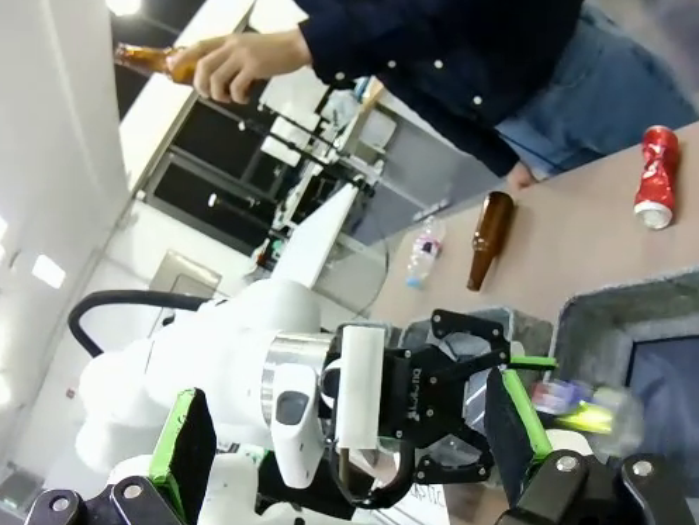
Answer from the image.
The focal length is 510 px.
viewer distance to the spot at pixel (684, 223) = 2 ft
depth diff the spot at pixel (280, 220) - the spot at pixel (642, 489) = 17 ft
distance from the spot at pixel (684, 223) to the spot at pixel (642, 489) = 2 ft
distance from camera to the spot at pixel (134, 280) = 17 ft
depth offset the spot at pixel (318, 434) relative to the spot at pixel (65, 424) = -14 ft
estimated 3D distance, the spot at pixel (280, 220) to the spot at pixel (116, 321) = 7 ft
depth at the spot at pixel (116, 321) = 17 ft
